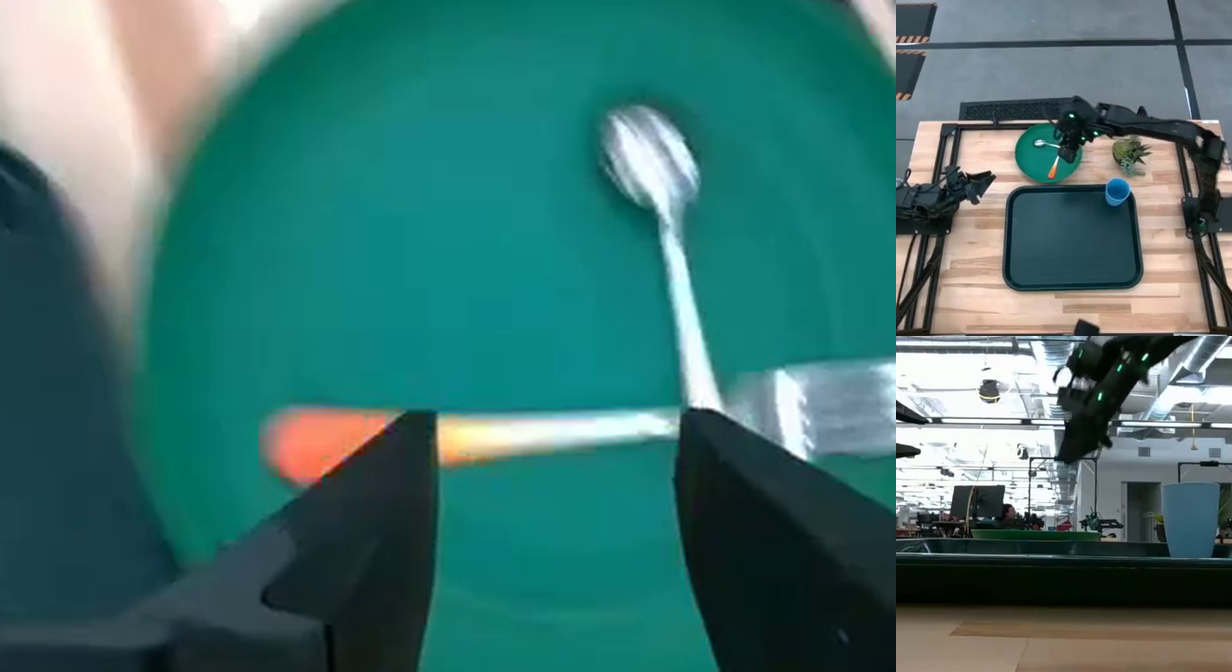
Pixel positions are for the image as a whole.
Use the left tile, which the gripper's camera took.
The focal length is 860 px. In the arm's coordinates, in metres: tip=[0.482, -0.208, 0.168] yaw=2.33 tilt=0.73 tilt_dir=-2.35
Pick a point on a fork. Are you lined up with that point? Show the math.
Fork: at (865, 397)
Spot straight below the gripper: (529, 556)
Error right in the picture ≈ 0.098 m
Error up in the picture ≈ 0.044 m
Picture right, in the arm's axes = (cos(yaw), sin(yaw)) = (cos(2.33), sin(2.33)) = (-0.688, 0.725)
Picture up, in the arm's axes = (-sin(yaw), cos(yaw)) = (-0.725, -0.688)
Move = error right × picture right + error up × picture up = 0.098 × (-0.688, 0.725) + 0.044 × (-0.725, -0.688) = (-0.099, 0.041) m
New position = tip + move = (0.482, -0.208) + (-0.099, 0.041) = (0.383, -0.167) m
Distance to move = √((-0.099)² + 0.041²) = 0.107 m
Lined up (within 0.02 m)? 0.107 ≥ 0.02, so no
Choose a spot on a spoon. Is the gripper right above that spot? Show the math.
Spoon: at (649, 156)
Spot straight below the gripper: (529, 556)
Error right in the picture ≈ 0.043 m
Error up in the picture ≈ 0.129 m
Picture right, in the arm's axes = (cos(yaw), sin(yaw)) = (cos(2.33), sin(2.33)) = (-0.688, 0.725)
Picture up, in the arm's axes = (-sin(yaw), cos(yaw)) = (-0.725, -0.688)
Move = error right × picture right + error up × picture up = 0.043 × (-0.688, 0.725) + 0.129 × (-0.725, -0.688) = (-0.123, -0.058) m
New position = tip + move = (0.482, -0.208) + (-0.123, -0.058) = (0.359, -0.266) m
Distance to move = √((-0.123)² + (-0.058)²) = 0.136 m
Lined up (within 0.02 m)? 0.136 ≥ 0.02, so no
